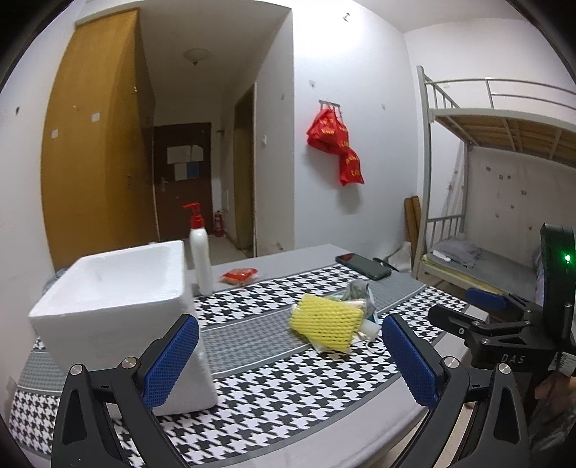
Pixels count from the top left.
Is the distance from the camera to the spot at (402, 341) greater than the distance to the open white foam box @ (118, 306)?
no

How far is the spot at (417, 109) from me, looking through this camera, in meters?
1.862 m

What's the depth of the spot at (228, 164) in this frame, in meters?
3.043 m

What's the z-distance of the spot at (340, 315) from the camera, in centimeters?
30.4 cm

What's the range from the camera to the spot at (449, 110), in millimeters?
890 mm

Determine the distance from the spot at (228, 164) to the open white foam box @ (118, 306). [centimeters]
329.4 cm

